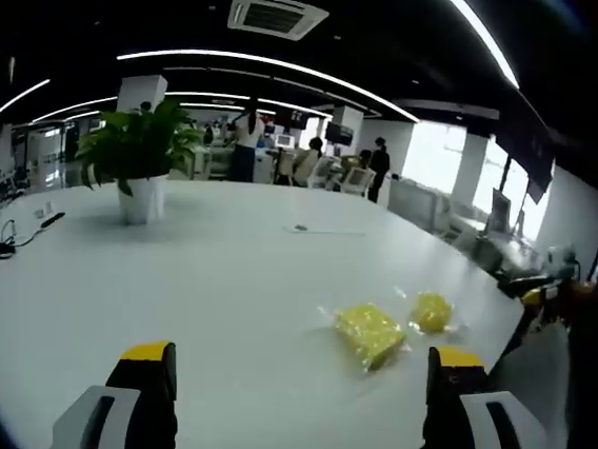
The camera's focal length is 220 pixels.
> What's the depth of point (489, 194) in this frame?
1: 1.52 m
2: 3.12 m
2
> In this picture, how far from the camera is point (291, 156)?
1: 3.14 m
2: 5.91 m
1
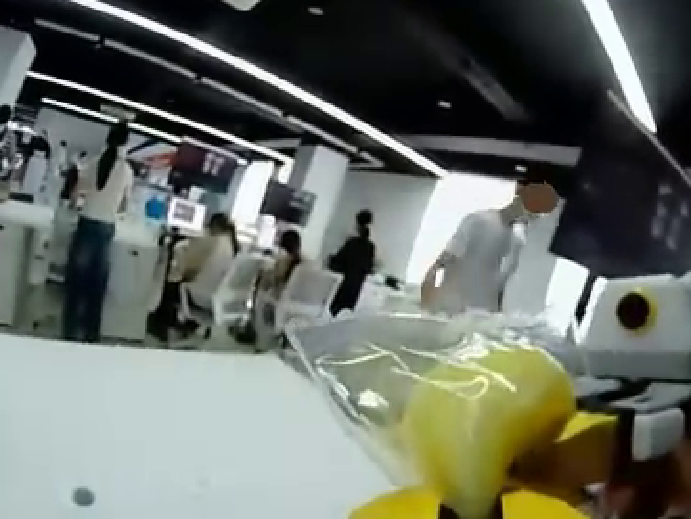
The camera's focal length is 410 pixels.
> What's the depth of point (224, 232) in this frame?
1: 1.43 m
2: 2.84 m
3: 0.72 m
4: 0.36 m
2
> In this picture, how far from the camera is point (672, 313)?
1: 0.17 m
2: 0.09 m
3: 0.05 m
1
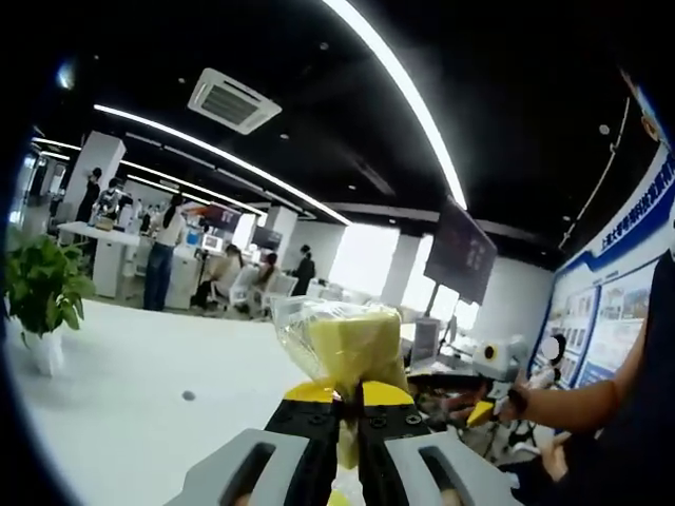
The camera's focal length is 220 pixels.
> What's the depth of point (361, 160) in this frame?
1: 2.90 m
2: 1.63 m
1
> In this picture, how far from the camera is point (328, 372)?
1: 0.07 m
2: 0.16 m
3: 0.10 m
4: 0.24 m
3
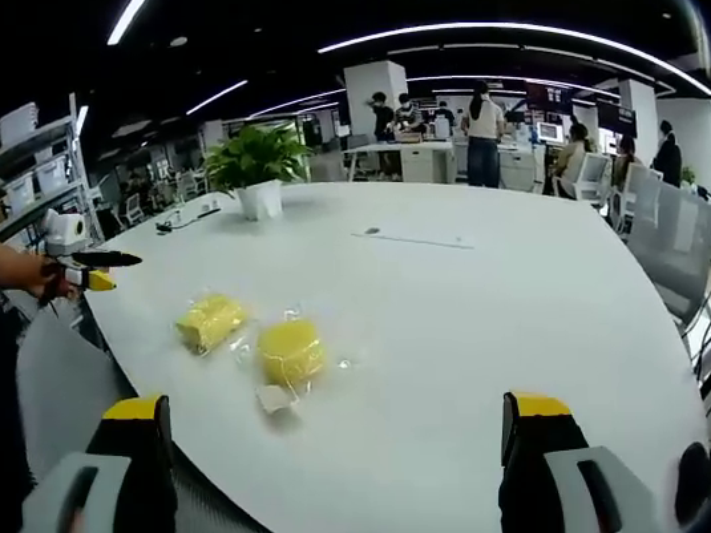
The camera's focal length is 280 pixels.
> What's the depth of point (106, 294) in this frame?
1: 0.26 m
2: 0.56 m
2
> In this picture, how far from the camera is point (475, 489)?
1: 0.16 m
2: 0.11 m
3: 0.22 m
1
